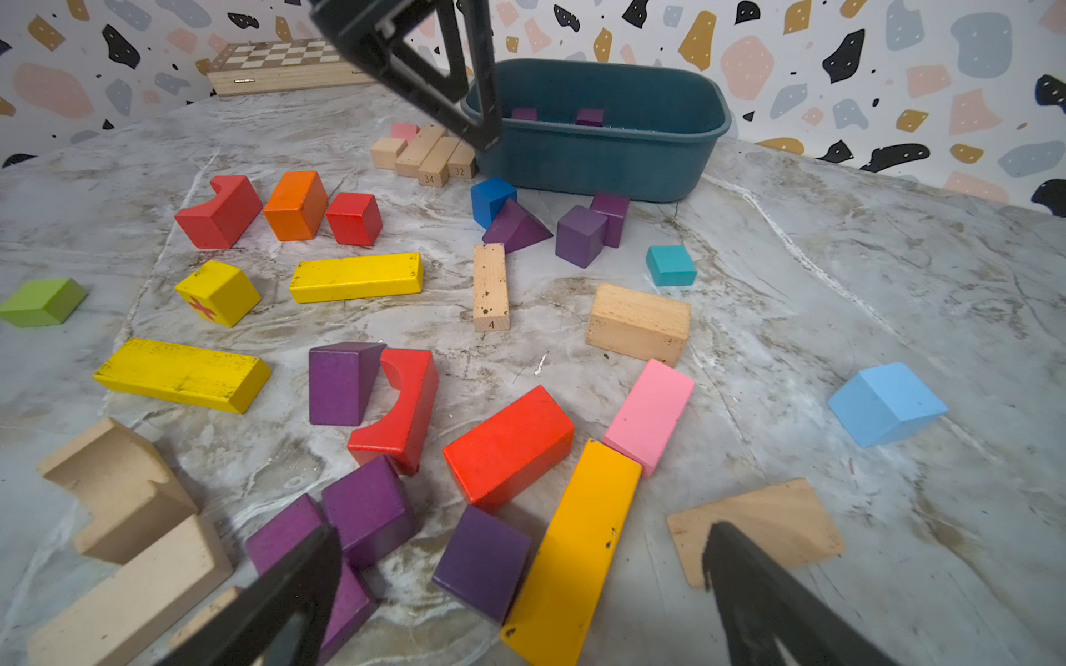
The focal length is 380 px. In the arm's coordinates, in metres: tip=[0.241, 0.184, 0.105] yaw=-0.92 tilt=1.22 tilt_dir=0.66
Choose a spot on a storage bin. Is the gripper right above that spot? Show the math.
Storage bin: pixel (601, 156)
Going straight down, the gripper lands at: (529, 605)
Error right in the picture ≈ 0.060 m
Error up in the picture ≈ 0.286 m
Picture right, in the arm's axes = (cos(yaw), sin(yaw)) = (cos(-0.92), sin(-0.92)) = (0.606, -0.796)
Picture up, in the arm's axes = (-sin(yaw), cos(yaw)) = (0.796, 0.606)
Move = error right * picture right + error up * picture up = 0.060 * (0.606, -0.796) + 0.286 * (0.796, 0.606) = (0.264, 0.126) m
New position = tip + move = (0.241, 0.184) + (0.264, 0.126) = (0.505, 0.310) m
Length of the move = sqrt(0.264^2 + 0.126^2) = 0.293 m
Lined up (within 0.02 m)? 0.293 >= 0.02, so no
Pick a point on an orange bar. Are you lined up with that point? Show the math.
Orange bar: pixel (577, 547)
Going straight down, the gripper lands at: (529, 605)
Error right in the picture ≈ 0.021 m
Error up in the picture ≈ 0.019 m
Picture right, in the arm's axes = (cos(yaw), sin(yaw)) = (cos(-0.92), sin(-0.92)) = (0.606, -0.796)
Picture up, in the arm's axes = (-sin(yaw), cos(yaw)) = (0.796, 0.606)
Move = error right * picture right + error up * picture up = 0.021 * (0.606, -0.796) + 0.019 * (0.796, 0.606) = (0.028, -0.005) m
New position = tip + move = (0.241, 0.184) + (0.028, -0.005) = (0.269, 0.179) m
Length of the move = sqrt(0.028^2 + (-0.005)^2) = 0.028 m
Lined up (within 0.02 m)? 0.028 >= 0.02, so no
